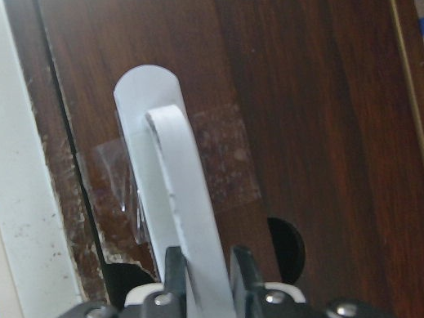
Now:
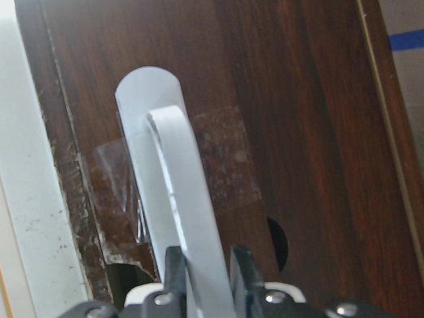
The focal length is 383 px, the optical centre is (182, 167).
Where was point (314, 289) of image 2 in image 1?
[333, 295]
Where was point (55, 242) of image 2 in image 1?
[47, 249]
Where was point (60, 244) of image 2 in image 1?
[54, 252]
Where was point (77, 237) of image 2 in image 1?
[72, 244]
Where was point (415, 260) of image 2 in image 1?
out of view
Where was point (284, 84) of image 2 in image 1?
[304, 72]
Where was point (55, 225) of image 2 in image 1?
[48, 230]
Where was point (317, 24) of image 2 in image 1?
[341, 5]
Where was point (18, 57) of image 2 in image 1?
[4, 40]
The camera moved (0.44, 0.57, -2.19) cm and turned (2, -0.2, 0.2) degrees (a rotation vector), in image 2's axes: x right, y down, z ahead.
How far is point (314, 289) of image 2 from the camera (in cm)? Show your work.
Same point in image 1: (333, 295)
Lens distortion: small
Without the rotation = (333, 295) rotated by (-2, 0.2, -0.2) degrees = (337, 310)
Parallax in x = 337 - 314 = 23 px
Pixels from centre = 337 - 182 = 155 px
Depth = (focal length * move right - pixels from centre * move ahead) / parallax = (383 * 0.44 - 155 * (-2.19)) / 23 = (168.52 - (-339.45)) / 23 = 507.97 / 23 = 22.1 cm
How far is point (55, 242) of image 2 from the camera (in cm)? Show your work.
Same point in image 1: (47, 249)
Lens distortion: small
Without the rotation = (47, 249) rotated by (-2, 0.2, -0.2) degrees = (48, 263)
Parallax in y = 263 - 242 = 21 px
Pixels from centre = 263 - 167 = 96 px
Depth = (focal length * move down - pixels from centre * move ahead) / parallax = (383 * 0.57 - 96 * (-2.19)) / 21 = (218.31 - (-210.24)) / 21 = 428.55 / 21 = 20.4 cm
